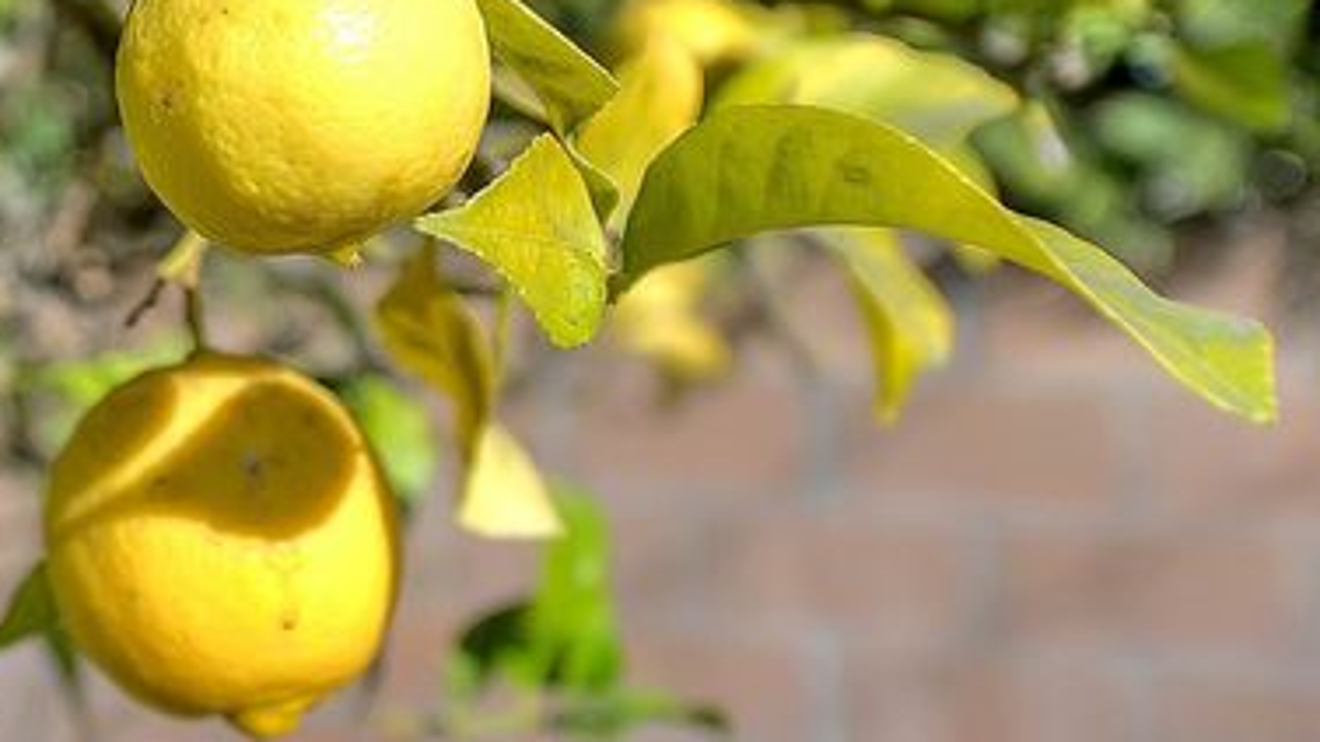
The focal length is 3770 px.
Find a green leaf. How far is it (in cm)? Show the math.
Location: (919, 197)
Endpoints: (674, 148), (1269, 344)
Size in the image = √((1269 − 674)² + (344 − 148)²) = 626 px
True size ≈ 10.7 cm
Depth = focal length × true size / size in the image = 3770 × 10.7 / 626 = 64.4 cm
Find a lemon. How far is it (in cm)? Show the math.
Location: (222, 540)
Endpoints: (141, 376), (306, 708)
Size in the image = √((306 − 141)² + (708 − 376)²) = 371 px
True size ≈ 7.6 cm
Depth = focal length × true size / size in the image = 3770 × 7.6 / 371 = 77.2 cm
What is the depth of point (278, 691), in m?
0.788
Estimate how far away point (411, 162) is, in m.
0.644
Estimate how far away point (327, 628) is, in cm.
77.4
